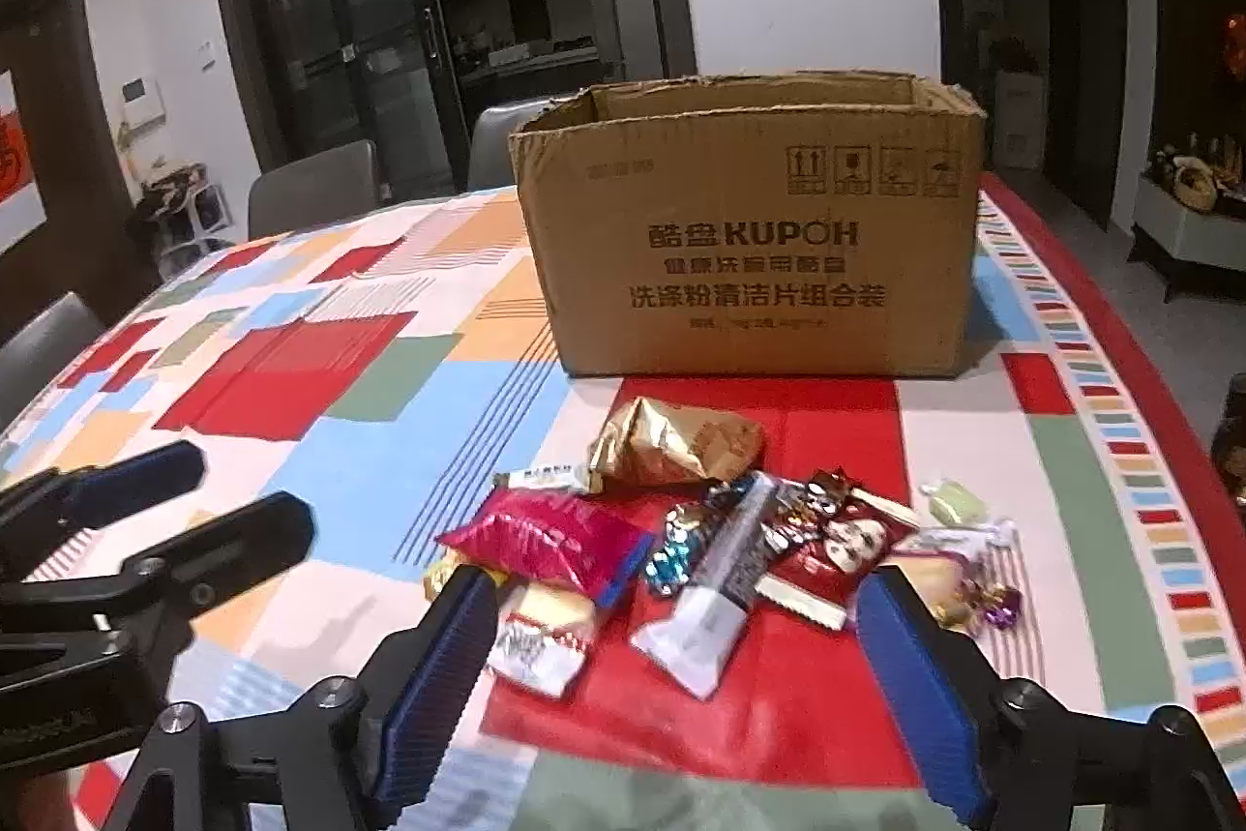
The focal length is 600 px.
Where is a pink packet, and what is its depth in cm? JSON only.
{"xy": [551, 539], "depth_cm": 21.8}
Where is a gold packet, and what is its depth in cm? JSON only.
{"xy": [673, 442], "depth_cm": 24.9}
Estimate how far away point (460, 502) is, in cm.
28.6
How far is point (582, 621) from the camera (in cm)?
21.5
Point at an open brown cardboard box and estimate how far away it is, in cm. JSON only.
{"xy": [756, 245], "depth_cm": 28.3}
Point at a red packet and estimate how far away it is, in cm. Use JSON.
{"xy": [849, 539], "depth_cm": 21.6}
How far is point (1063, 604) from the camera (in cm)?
19.4
